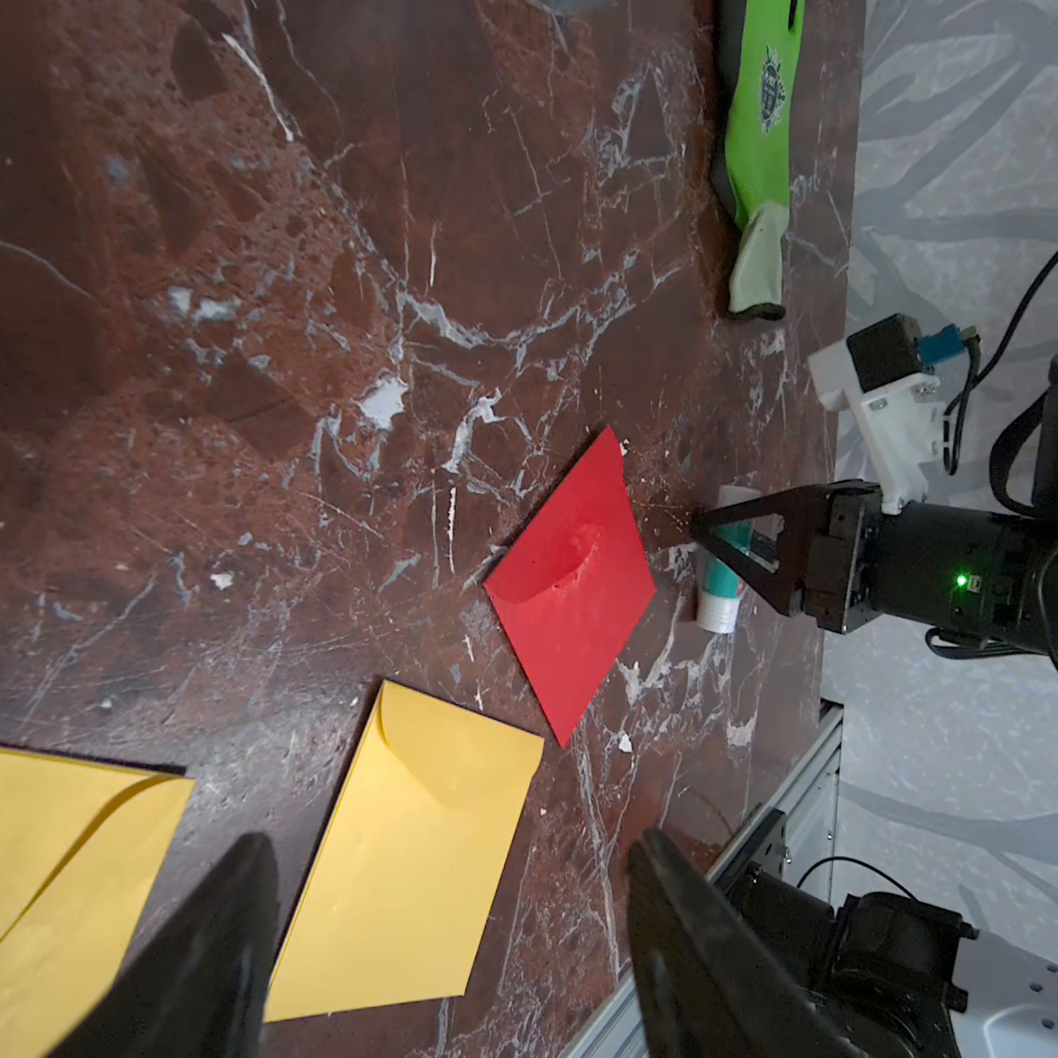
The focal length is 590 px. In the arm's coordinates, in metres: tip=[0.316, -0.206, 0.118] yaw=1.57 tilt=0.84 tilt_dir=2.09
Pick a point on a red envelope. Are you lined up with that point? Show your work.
Red envelope: at (571, 585)
Going straight down, the gripper lands at: (195, 690)
Error right in the image ≈ 0.178 m
Error up in the image ≈ 0.006 m
Image right, in the arm's axes = (cos(yaw), sin(yaw)) = (cos(1.57), sin(1.57)) = (0.001, 1.000)
Image up, in the arm's axes = (-sin(yaw), cos(yaw)) = (-1.000, 0.001)
Move = error right * image right + error up * image up = 0.178 * (0.001, 1.000) + 0.006 * (-1.000, 0.001) = (-0.006, 0.178) m
Target = tip + move = (0.316, -0.206) + (-0.006, 0.178) = (0.310, -0.028) m
Distance to move = sqrt((-0.006)^2 + 0.178^2) = 0.178 m
Lined up (within 0.02 m)? 0.178 >= 0.02, so no
